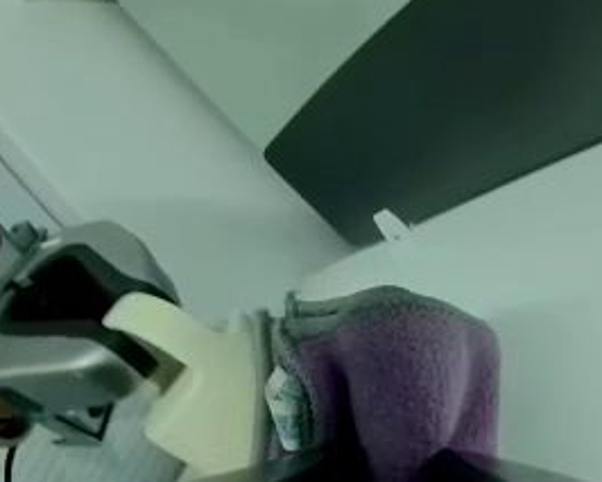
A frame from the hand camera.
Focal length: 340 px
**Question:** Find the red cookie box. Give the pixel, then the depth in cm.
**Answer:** Not in frame.

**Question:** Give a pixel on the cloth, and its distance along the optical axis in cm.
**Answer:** (394, 422), 9.2 centimetres

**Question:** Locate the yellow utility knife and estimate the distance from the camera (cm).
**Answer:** Yellow utility knife not visible.

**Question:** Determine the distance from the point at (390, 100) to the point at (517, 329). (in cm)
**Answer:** 31.2 centimetres.

